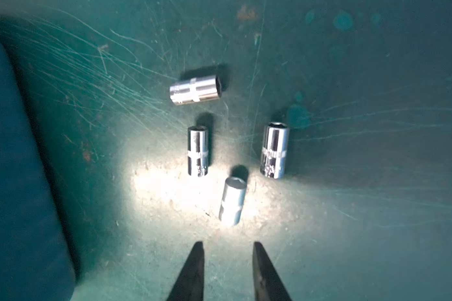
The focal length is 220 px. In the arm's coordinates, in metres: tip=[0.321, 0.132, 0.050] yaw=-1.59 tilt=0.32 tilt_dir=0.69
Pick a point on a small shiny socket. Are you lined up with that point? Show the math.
Small shiny socket: pixel (234, 189)
Where the gripper would land: (234, 221)
Error right in the image ≈ 0.000 m
Error up in the image ≈ 0.019 m
Image right, in the arm's axes = (cos(yaw), sin(yaw)) = (cos(-1.59), sin(-1.59)) = (-0.019, -1.000)
Image up, in the arm's axes = (-sin(yaw), cos(yaw)) = (1.000, -0.019)
Move = error right · image right + error up · image up = 0.000 · (-0.019, -1.000) + 0.019 · (1.000, -0.019) = (0.019, 0.000) m
Goal = tip + move = (0.321, 0.132) + (0.019, 0.000) = (0.340, 0.132) m
Distance to move = √(0.019² + 0.000²) = 0.019 m
Lined up (within 0.02 m)? 0.019 < 0.02, so yes
